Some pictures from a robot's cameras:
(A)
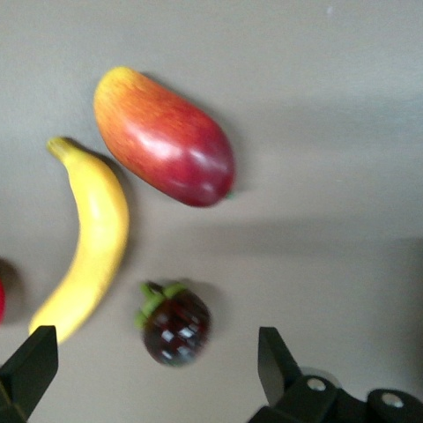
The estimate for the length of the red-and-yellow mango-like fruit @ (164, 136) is 11.5 centimeters.
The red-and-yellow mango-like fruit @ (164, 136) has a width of 6.3 centimeters.
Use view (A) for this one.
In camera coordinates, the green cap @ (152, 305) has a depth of 28.3 centimeters.
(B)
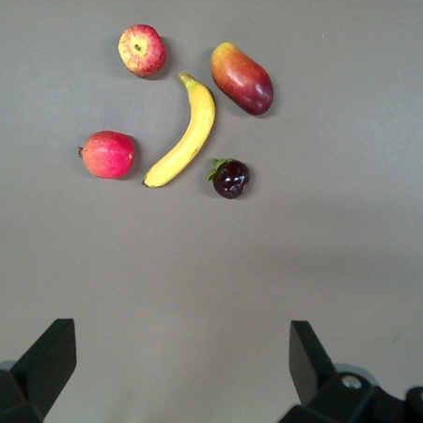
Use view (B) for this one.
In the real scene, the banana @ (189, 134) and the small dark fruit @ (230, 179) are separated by 9.5 centimeters, point to point.
